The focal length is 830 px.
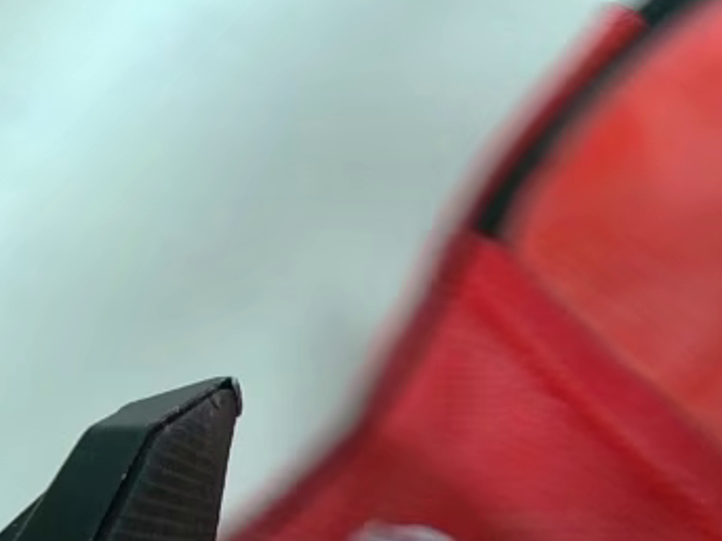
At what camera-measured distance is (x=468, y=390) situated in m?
0.122

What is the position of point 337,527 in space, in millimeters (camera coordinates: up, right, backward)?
(-37, -3, -119)

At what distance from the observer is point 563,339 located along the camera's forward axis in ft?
0.389

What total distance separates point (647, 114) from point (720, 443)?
0.056m

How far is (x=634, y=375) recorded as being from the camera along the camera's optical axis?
0.364 feet

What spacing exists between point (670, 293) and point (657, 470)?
2.9cm

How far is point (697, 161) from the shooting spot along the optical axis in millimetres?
125

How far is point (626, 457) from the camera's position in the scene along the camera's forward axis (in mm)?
103

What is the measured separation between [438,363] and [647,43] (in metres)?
0.064

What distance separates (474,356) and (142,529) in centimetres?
6.4

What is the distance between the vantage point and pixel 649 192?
0.411ft

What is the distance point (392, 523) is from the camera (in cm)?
11.7

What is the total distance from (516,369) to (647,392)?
0.065 feet

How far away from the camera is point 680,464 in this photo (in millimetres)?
98

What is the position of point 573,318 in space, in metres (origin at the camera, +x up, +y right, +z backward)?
(-0.007, 0.031, -0.119)

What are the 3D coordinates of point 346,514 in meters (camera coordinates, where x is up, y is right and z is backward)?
(-0.036, -0.002, -0.120)

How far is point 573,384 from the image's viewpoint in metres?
0.115
